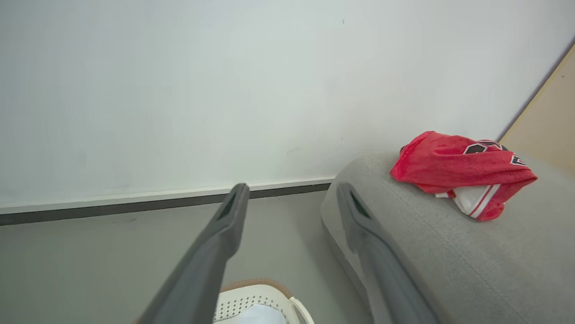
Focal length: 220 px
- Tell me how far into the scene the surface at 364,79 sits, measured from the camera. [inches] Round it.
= 27
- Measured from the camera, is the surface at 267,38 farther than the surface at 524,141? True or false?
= False
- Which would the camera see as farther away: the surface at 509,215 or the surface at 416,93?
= surface at 416,93
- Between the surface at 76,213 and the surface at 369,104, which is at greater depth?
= surface at 369,104
